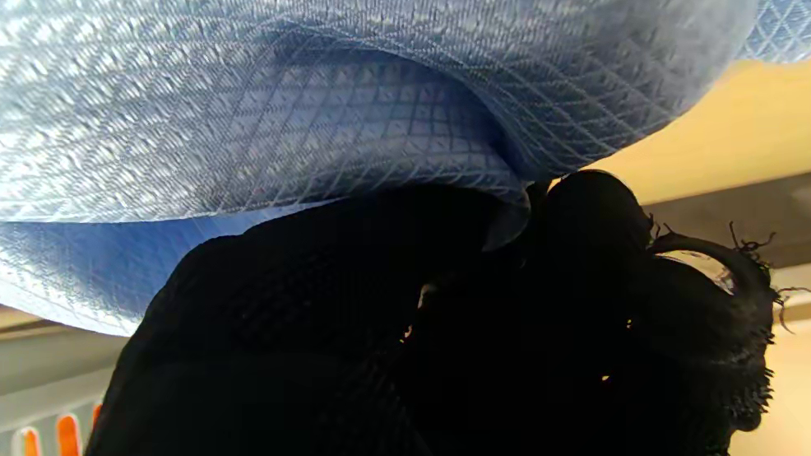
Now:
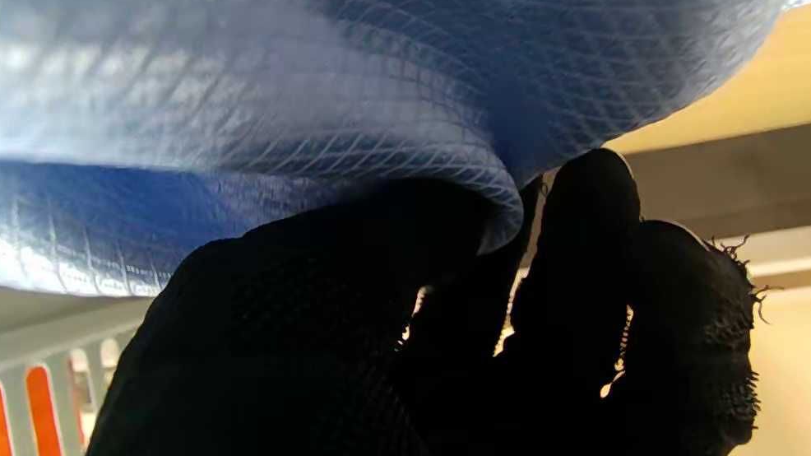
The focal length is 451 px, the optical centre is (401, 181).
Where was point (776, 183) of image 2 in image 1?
[725, 235]
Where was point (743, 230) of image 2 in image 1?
hidden
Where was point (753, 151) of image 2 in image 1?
[703, 208]
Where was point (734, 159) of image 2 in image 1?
[687, 215]
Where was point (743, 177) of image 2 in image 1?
[697, 231]
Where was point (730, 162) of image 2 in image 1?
[685, 218]
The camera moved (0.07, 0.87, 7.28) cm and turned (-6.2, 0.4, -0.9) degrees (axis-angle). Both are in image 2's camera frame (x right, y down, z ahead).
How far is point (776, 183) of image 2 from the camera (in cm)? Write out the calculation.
Match in image 1: (725, 235)
Lens distortion: small
Corrected for the turn = (725, 235) rotated by (6.2, -0.4, 0.9) degrees = (717, 191)
Parallax in x = 717 - 776 = -59 px
Pixels from centre = 717 - 401 = 316 px
Depth = (focal length · move right - pixels from centre · move ahead) / parallax = (451 · 0.07 - 316 · 7.28) / (-59) = (31.57 - 2300.48) / (-59) = -2268.91 / (-59) = 38.5 cm
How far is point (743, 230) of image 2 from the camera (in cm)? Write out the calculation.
Match in image 1: hidden, so can't triangulate
Depth by eye ≈ 38.5 cm
